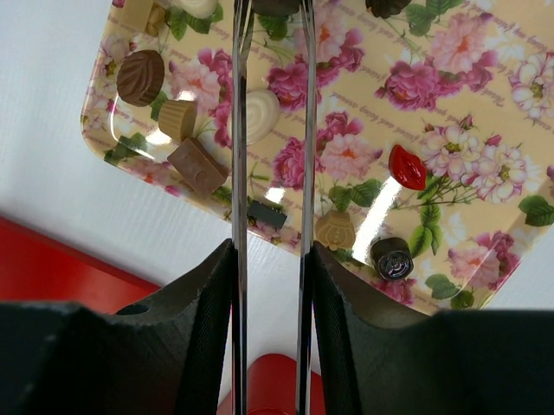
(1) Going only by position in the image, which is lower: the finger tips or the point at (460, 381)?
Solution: The point at (460, 381).
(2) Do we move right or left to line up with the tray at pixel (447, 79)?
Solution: Right.
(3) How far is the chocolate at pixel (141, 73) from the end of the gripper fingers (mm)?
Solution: 139 mm.
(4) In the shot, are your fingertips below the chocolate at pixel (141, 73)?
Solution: Yes.
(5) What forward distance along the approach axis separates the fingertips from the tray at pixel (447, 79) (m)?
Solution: 0.106 m.
